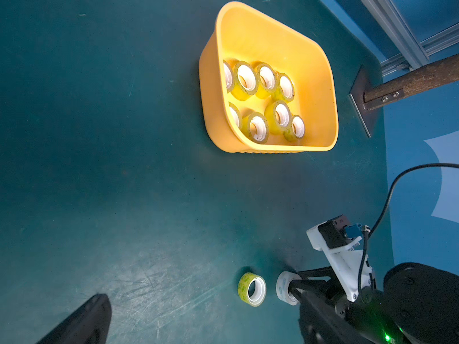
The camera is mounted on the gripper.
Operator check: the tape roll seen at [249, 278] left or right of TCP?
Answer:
right
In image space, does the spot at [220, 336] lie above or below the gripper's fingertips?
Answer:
below
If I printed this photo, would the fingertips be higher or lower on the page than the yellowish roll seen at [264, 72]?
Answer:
lower
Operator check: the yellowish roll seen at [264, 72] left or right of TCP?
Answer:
right
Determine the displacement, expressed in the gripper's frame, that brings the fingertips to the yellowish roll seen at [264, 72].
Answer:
right by 0.095 meters, up by 0.097 meters, forward by 0.285 meters
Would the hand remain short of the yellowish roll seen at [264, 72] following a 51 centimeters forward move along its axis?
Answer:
nope
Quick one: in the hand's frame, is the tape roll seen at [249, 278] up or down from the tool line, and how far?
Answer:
down by 0.146 meters
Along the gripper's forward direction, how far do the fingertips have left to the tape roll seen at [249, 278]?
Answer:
0.122 meters
